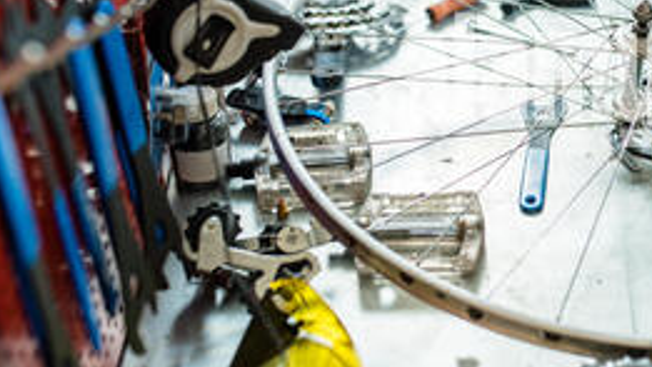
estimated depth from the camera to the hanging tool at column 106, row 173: 948 millimeters.
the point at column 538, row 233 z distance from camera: 1153 millimeters.
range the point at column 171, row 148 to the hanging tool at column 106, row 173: 214 millimeters.
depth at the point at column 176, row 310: 1069 millimeters.
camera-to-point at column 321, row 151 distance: 1165 millimeters.
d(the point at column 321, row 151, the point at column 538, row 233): 178 millimeters.
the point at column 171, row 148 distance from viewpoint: 1162 millimeters.
